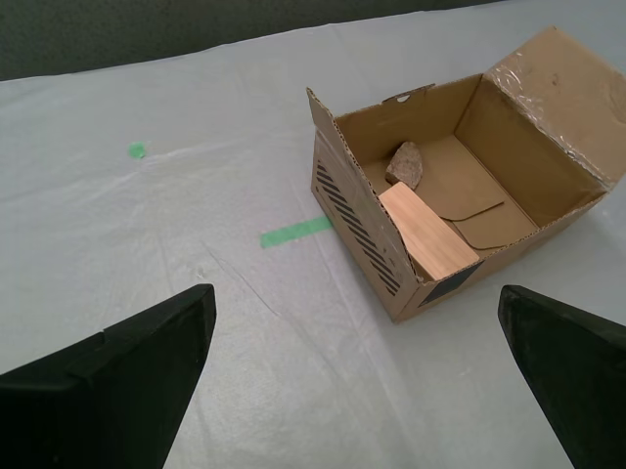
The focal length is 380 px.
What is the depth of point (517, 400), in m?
0.373
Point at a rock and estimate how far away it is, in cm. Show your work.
Position in the image: (405, 166)
Opposite edges: (392, 158), (422, 173)
Span in the image = √((422 − 392)² + (173 − 158)²) = 34 px
Real span ≈ 4.3 cm
Depth = focal length × real span ÷ span in the image = 380 × 4.3 ÷ 34 = 48.1 cm
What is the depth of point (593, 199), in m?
0.390
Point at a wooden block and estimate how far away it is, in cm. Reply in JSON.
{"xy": [433, 244], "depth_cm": 40.2}
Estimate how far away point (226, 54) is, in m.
0.590
